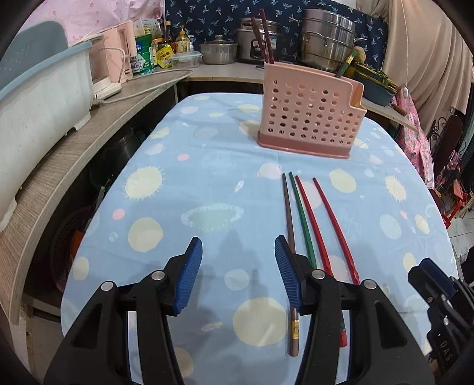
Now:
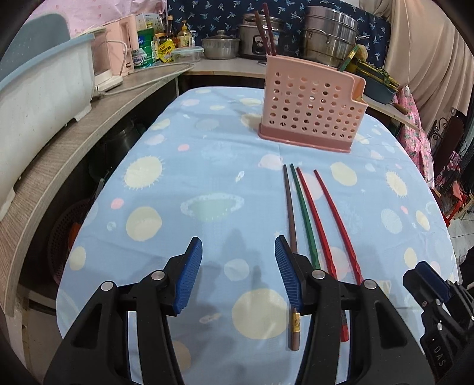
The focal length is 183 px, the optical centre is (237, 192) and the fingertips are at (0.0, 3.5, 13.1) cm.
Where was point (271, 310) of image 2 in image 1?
[271, 318]
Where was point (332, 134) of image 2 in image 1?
[331, 140]
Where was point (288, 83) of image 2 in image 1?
[286, 90]
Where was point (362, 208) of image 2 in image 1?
[360, 215]
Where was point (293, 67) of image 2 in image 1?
[291, 75]
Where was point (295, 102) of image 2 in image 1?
[293, 109]
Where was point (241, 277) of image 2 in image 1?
[241, 286]
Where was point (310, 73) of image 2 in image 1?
[308, 81]
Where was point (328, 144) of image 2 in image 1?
[327, 151]
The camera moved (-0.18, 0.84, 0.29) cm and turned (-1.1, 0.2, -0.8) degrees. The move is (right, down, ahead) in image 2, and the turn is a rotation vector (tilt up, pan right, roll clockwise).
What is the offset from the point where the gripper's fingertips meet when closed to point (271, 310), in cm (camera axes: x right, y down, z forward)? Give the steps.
Same point in image 1: (271, 318)
Lens distortion: too large to triangulate
Depth ~ 14.1 cm
Right of the camera ~ 3.2 cm
Down from the camera ~ 11.1 cm
Offset = (right, down, depth) - fingertips = (3.2, 11.1, 14.1) - (0.0, 3.5, 13.1) = (3.2, 7.6, 1.0) cm
Between the fingers? no
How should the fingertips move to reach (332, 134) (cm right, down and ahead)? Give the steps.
Same point in image 1: (331, 140)
Lens distortion: too large to triangulate
Depth ~ 28.3 cm
Right of the camera ~ 17.0 cm
Down from the camera ~ -10.4 cm
Offset = (right, down, depth) - fingertips = (17.0, -10.4, 28.3) - (0.0, 3.5, 13.1) = (17.0, -13.9, 15.2) cm
Between the fingers? no
